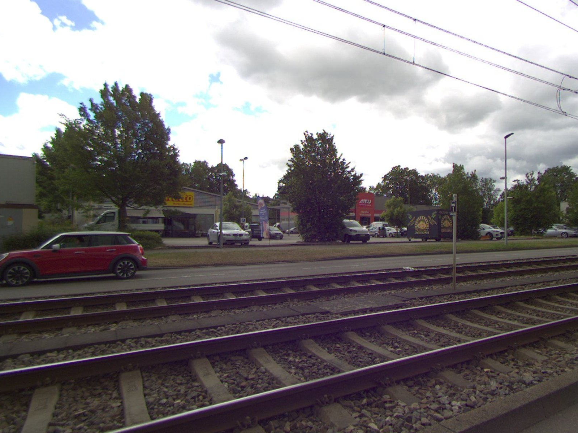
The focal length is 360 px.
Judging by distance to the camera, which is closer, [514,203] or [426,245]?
[426,245]

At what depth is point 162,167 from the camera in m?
19.1

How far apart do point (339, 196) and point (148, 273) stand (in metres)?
15.2

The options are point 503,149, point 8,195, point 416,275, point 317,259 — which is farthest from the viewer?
point 503,149

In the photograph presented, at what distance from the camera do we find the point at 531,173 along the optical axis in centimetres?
4111

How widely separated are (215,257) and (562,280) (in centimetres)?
1236

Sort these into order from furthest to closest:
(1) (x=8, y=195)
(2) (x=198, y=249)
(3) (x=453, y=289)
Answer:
(1) (x=8, y=195) > (2) (x=198, y=249) > (3) (x=453, y=289)

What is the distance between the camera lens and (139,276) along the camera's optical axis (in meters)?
10.5

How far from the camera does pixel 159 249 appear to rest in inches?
455

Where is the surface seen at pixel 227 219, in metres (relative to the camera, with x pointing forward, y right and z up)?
(39.22, -6.66, -0.34)

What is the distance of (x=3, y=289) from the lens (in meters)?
8.23

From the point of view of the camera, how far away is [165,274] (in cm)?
1063

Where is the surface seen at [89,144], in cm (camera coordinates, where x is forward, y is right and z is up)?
(1784, -966, 338)

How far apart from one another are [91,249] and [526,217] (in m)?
44.4

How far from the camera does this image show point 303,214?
86.6 feet

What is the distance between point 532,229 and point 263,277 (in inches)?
1687

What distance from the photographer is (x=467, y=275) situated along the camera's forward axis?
9.17 meters

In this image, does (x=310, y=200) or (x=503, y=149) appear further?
(x=503, y=149)

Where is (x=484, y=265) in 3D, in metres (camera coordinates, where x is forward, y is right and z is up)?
(11.79, 6.66, -1.59)

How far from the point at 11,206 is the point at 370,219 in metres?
55.8

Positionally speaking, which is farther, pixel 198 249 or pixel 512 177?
pixel 512 177

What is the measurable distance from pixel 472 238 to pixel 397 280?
2522 centimetres

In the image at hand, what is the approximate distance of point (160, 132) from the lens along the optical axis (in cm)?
2025
